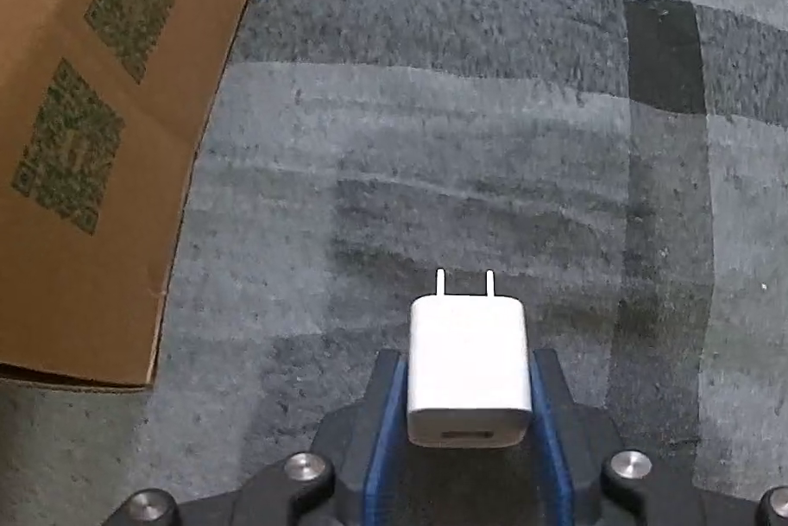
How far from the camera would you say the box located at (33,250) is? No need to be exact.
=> approximately 9 cm
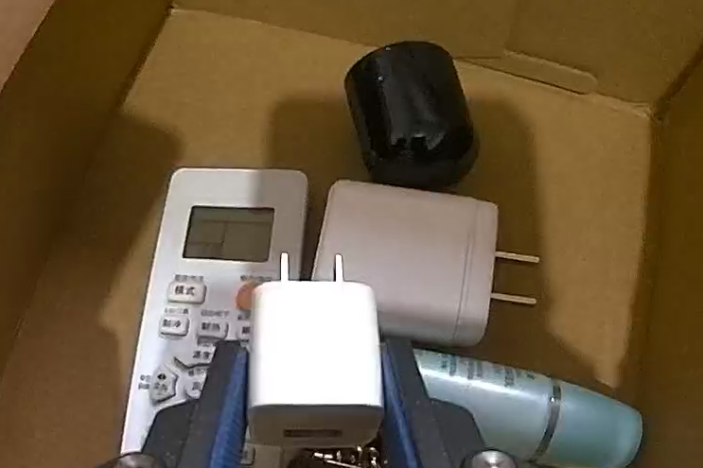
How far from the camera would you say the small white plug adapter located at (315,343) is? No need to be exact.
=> approximately 12 cm
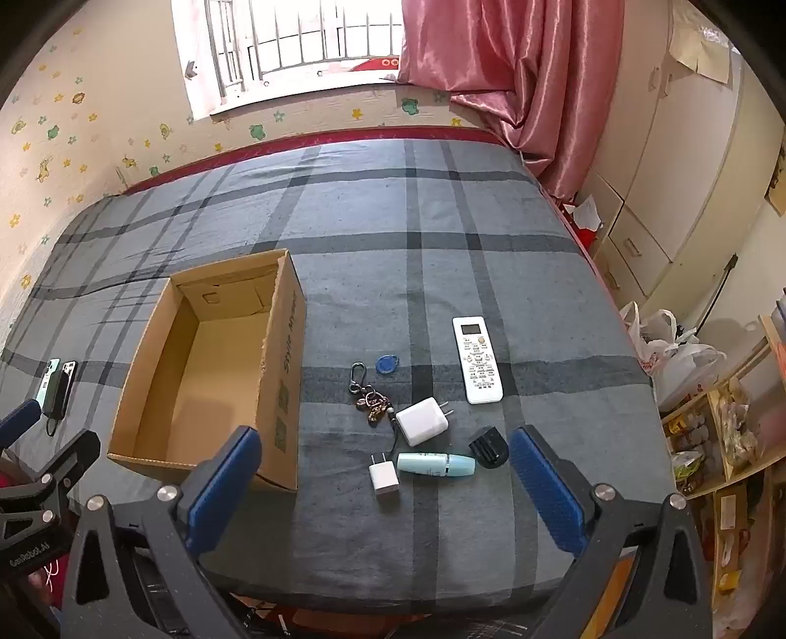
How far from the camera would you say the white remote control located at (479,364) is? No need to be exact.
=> approximately 39 cm
